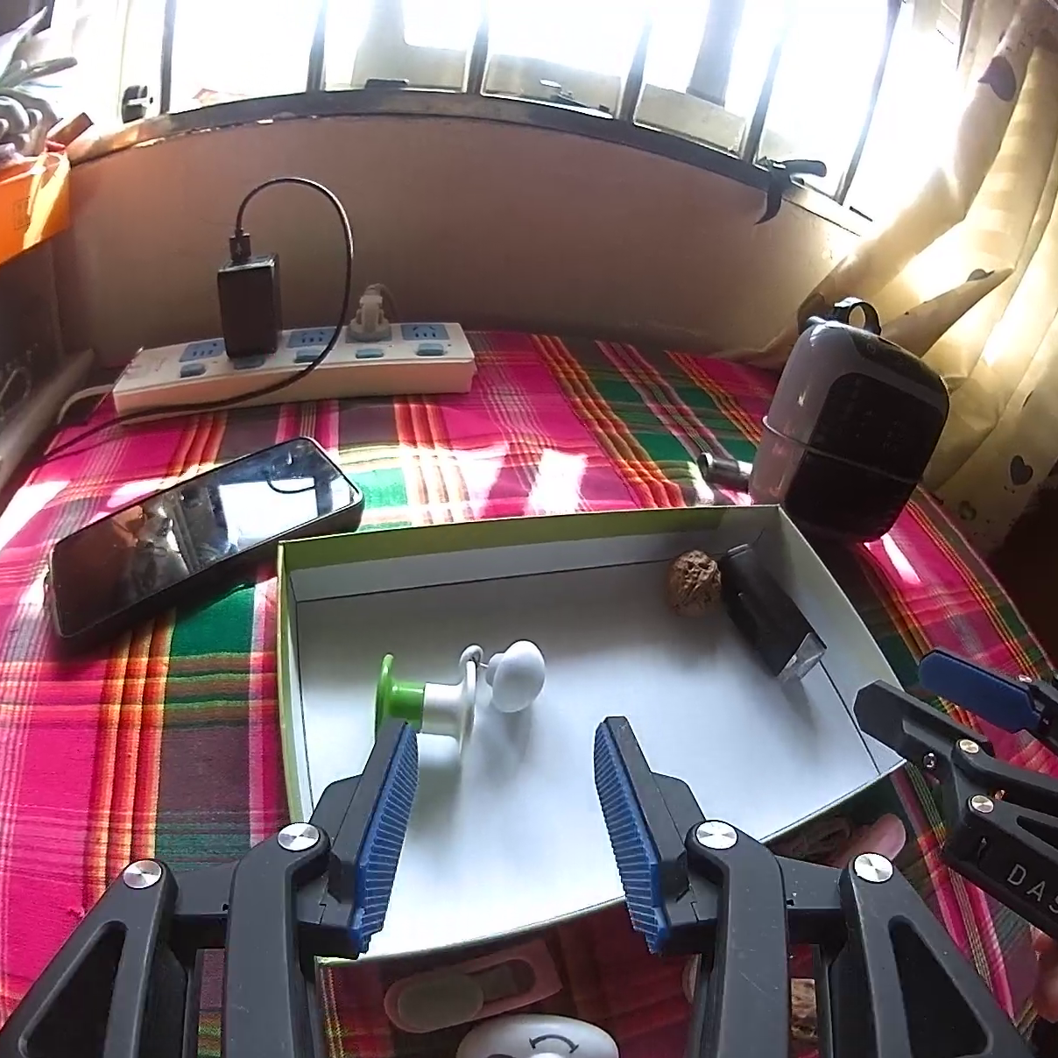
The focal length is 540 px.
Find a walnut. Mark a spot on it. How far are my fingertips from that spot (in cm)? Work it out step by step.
Where the fingertips would meet: pixel (502, 736), depth ≈ 13.1 cm
Walnut: pixel (695, 582), depth ≈ 22.4 cm
Ahead = object depth - fingertip depth = 22.4 - 13.1 = 9.3 cm
Right of the fingertips ≈ 8.4 cm
Down from the fingertips ≈ -4.0 cm
Straight-line distance = sqrt(ahead^2 + right^2 + down^2) = sqrt(9.3^2 + 8.4^2 + (-4.0)^2) = 13.2 cm
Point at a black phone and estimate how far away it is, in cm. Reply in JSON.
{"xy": [199, 535], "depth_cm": 21.9}
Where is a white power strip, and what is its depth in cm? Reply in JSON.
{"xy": [423, 357], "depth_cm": 32.8}
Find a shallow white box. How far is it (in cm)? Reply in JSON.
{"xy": [505, 848], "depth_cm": 16.3}
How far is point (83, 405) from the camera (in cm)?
29.8
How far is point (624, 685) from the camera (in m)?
0.21
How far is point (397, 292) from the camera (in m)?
0.43
